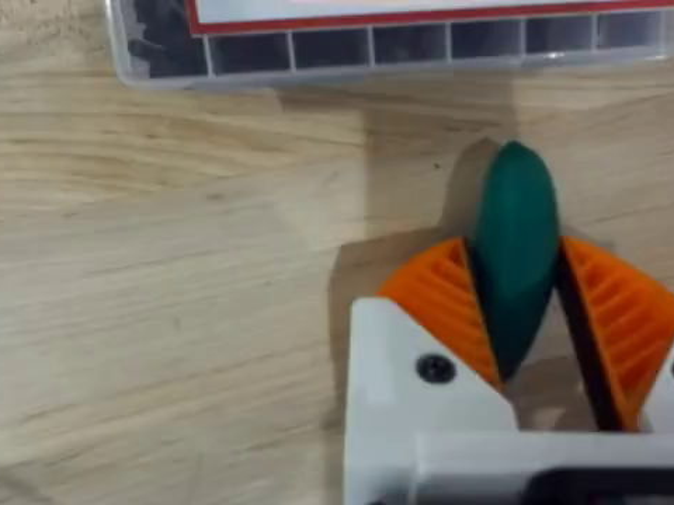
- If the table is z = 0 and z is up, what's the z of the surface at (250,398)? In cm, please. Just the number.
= 0.0
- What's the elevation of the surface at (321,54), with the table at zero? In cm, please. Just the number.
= 3.4
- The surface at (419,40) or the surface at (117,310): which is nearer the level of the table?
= surface at (117,310)
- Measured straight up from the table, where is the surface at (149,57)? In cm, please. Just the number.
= 3.1
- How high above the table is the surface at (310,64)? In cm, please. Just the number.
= 3.4
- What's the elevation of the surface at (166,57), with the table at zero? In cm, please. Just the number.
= 3.2
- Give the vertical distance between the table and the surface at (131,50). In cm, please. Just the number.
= 3.0
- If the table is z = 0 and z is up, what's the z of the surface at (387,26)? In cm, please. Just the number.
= 3.6
